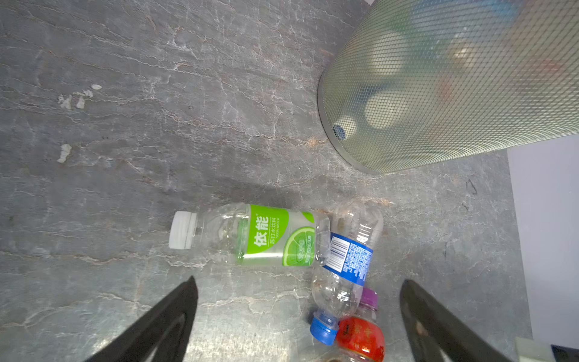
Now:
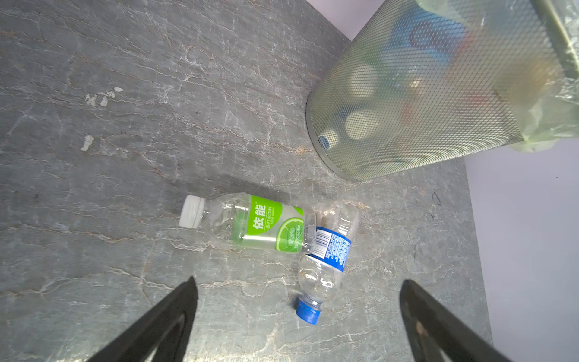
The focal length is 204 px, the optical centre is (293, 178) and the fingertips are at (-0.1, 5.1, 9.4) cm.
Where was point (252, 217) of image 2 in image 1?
[253, 233]
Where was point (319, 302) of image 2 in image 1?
[334, 320]
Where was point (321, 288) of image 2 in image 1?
[338, 304]
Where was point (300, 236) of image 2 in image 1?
[312, 249]
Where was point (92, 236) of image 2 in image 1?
[77, 259]
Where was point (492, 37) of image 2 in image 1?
out of view
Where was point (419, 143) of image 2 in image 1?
[461, 130]
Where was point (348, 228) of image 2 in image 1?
[369, 235]
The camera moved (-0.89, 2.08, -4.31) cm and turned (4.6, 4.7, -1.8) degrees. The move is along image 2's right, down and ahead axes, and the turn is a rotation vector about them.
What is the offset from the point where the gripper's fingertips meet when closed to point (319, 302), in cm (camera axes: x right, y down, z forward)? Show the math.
Match in image 1: (334, 320)
Lens distortion: small
With the camera's turn undone = (334, 320) rotated by (-4.6, -4.7, 1.8) degrees = (314, 345)
Parallax in y = 345 − 302 = 43 px
Pixels from centre = 345 − 178 = 167 px
Depth = (focal length × move down − pixels from centre × move ahead) / parallax = (204 × 2.08 − 167 × (-4.31)) / 43 = (424.32 − (-719.77)) / 43 = 1144.09 / 43 = 26.6 cm
Right of the camera ≈ 3.3 cm
Down from the camera ≈ 15.2 cm
Offset = (right, down, depth) − fingertips = (3.3, 15.2, 26.6) − (-0.1, 5.1, 9.4) = (3.4, 10.1, 17.2) cm
Is that point where the fingertips would close? no
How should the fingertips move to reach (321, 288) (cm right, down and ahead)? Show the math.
Match in image 1: (338, 304)
Lens distortion: small
With the camera's turn undone = (338, 304) rotated by (-4.6, -4.7, 1.8) degrees = (318, 327)
Parallax in y = 327 − 288 = 39 px
Pixels from centre = 327 − 178 = 149 px
Depth = (focal length × move down − pixels from centre × move ahead) / parallax = (204 × 2.08 − 149 × (-4.31)) / 39 = (424.32 − (-642.19)) / 39 = 1066.51 / 39 = 27.3 cm
Right of the camera ≈ 3.7 cm
Down from the camera ≈ 13.7 cm
Offset = (right, down, depth) − fingertips = (3.7, 13.7, 27.3) − (-0.1, 5.1, 9.4) = (3.8, 8.6, 17.9) cm
Is that point where the fingertips would close? no
